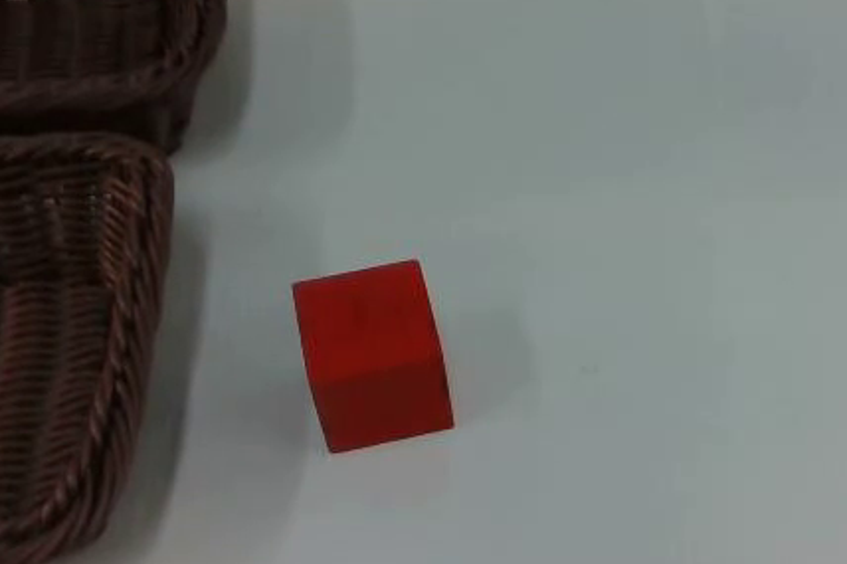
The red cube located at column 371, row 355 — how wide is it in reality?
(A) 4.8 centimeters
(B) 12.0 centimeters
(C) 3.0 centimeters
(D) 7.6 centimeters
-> A
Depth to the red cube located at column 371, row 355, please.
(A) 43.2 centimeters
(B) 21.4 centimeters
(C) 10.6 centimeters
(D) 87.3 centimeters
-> A
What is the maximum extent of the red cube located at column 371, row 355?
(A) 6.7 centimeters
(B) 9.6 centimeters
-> A
